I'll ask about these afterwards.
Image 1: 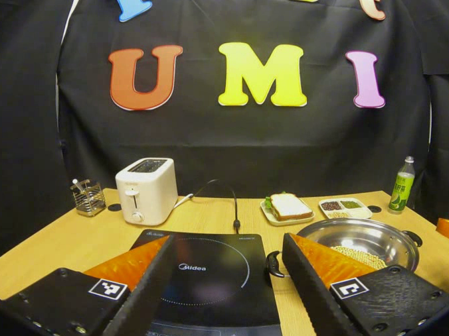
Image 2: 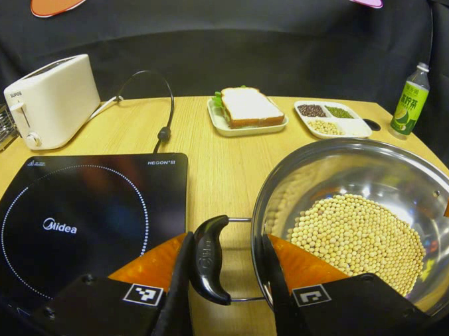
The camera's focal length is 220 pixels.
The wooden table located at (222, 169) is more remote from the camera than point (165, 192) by 85 millimetres.
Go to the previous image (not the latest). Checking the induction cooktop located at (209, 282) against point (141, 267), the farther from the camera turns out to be the induction cooktop located at (209, 282).
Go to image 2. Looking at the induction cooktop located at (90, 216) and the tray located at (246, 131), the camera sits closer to the induction cooktop.
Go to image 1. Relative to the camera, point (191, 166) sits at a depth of 811 millimetres.
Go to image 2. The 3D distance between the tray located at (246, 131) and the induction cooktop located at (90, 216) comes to 276 millimetres.
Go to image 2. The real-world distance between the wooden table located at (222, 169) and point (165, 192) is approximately 105 millimetres.
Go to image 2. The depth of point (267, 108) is 367 millimetres.
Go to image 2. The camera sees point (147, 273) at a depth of 96 millimetres.
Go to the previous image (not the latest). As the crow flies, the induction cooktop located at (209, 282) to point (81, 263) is 266 millimetres.
